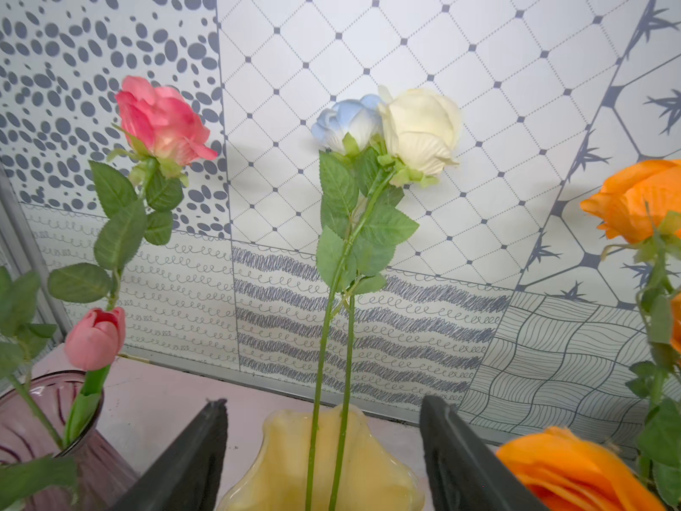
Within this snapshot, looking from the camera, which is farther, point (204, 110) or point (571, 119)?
point (204, 110)

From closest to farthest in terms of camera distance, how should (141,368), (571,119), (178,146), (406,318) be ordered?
(178,146)
(571,119)
(406,318)
(141,368)

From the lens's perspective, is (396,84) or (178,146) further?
(396,84)

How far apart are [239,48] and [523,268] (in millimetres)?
436

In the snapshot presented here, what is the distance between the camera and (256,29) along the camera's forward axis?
0.305 m

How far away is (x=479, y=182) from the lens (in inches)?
13.96

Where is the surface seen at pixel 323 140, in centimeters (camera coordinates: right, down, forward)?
(-1.9, -11.4, 30.1)

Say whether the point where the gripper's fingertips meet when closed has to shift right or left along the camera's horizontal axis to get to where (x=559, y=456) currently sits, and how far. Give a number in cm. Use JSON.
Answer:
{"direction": "right", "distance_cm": 9.0}

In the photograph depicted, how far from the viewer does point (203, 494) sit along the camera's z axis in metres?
0.080

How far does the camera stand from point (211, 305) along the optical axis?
0.495 metres

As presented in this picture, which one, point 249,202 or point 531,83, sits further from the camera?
point 249,202

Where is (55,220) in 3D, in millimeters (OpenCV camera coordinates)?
(-487, -55, 453)

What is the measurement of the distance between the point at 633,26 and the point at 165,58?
483 mm

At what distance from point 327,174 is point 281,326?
31.9 cm

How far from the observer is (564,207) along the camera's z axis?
0.358m

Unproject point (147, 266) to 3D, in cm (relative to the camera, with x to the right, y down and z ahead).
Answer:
(-33.6, 1.7, 47.2)

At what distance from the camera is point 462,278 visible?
41.4cm

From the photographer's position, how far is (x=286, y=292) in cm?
46.2

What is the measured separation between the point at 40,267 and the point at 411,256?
66.4cm

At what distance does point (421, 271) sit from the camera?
16.41 inches

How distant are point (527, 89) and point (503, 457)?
1.069ft

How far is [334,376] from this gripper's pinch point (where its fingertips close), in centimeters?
46.8

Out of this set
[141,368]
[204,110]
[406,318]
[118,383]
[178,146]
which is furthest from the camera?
[141,368]

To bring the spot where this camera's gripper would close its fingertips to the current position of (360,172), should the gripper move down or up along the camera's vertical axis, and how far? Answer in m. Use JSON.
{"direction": "up", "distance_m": 0.128}

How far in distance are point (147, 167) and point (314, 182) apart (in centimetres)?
19.5

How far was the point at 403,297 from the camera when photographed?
0.440 meters

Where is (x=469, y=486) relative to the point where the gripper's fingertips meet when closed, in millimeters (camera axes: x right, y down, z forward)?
(34, -1, -30)
